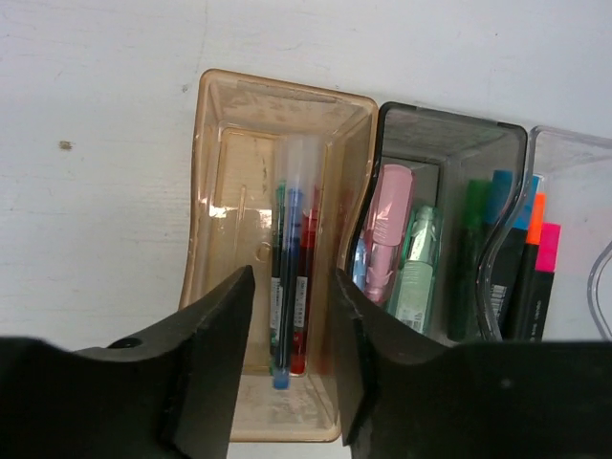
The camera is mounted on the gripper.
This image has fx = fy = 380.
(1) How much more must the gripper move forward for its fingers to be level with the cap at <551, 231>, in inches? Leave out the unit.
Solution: 3.0
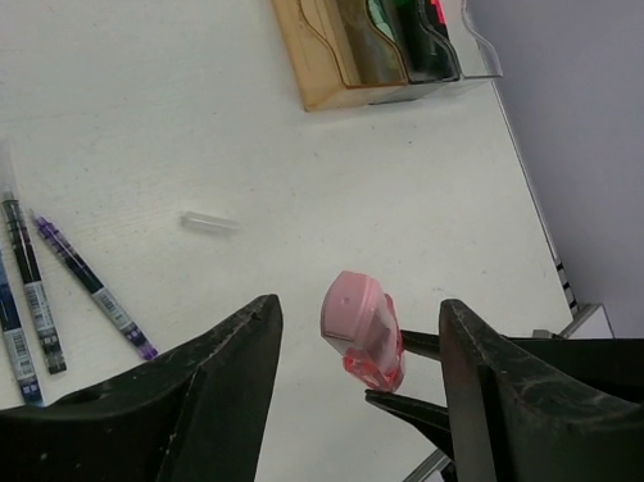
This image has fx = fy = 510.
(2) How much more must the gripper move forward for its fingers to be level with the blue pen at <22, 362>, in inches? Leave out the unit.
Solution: 2.1
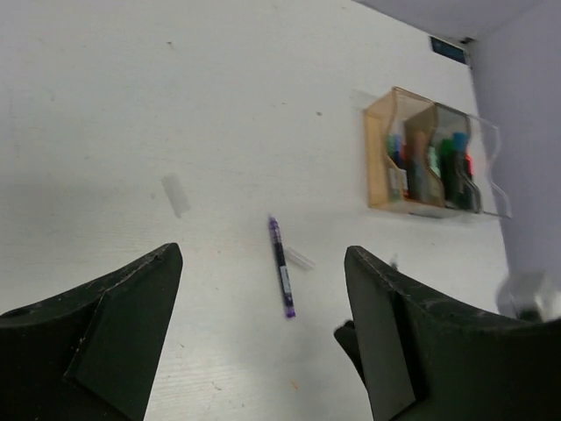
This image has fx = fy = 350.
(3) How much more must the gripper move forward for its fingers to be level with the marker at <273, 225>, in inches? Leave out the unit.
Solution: 6.4
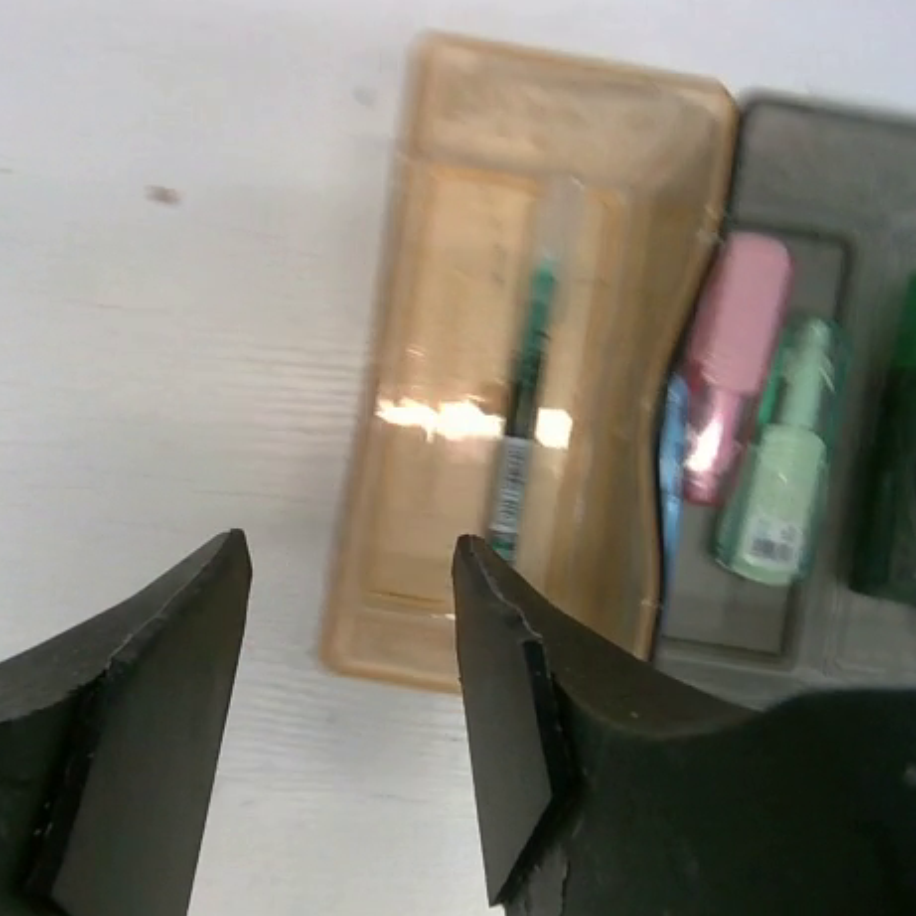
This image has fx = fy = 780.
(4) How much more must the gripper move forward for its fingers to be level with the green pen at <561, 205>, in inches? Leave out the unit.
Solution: 5.5
